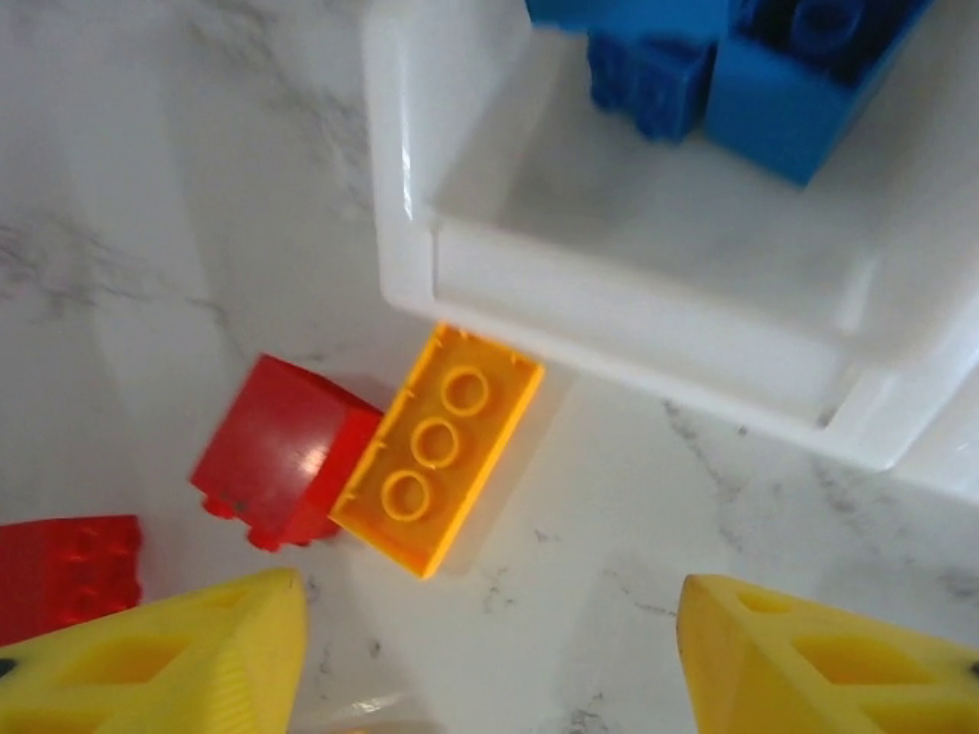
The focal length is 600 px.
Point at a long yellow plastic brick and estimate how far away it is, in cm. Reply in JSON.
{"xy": [416, 482], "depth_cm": 16.1}
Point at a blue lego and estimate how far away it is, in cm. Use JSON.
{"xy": [800, 69], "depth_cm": 12.5}
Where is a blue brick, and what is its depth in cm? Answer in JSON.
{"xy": [698, 22], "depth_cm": 12.7}
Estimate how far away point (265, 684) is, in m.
0.079
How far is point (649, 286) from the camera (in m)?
0.123
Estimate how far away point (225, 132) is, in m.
0.212
